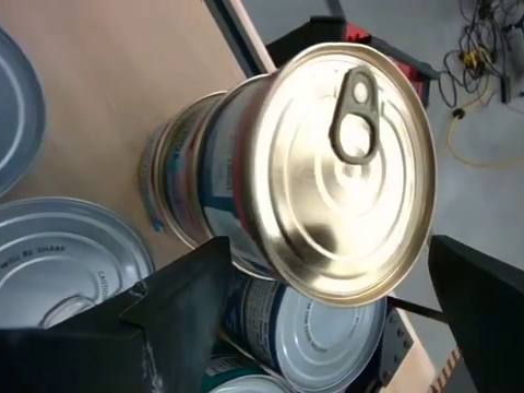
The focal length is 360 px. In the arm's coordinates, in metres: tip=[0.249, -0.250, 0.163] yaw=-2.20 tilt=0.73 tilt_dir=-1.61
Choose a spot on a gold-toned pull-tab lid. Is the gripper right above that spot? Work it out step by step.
Gold-toned pull-tab lid: pixel (342, 169)
Spot straight below the gripper: (334, 253)
Offset right in the picture: about 0.003 m
Offset up in the picture: about 0.025 m
Picture right, in the arm's axes = (cos(yaw), sin(yaw)) = (cos(-2.20), sin(-2.20)) = (-0.589, -0.808)
Picture up, in the arm's axes = (-sin(yaw), cos(yaw)) = (0.808, -0.589)
Move = offset right * picture right + offset up * picture up = 0.003 * (-0.589, -0.808) + 0.025 * (0.808, -0.589) = (0.018, -0.017) m
New position = tip + move = (0.249, -0.250) + (0.018, -0.017) = (0.267, -0.267) m
Distance to move = sqrt(0.018^2 + (-0.017)^2) = 0.025 m
Lined up (within 0.02 m)? 0.025 >= 0.02, so no
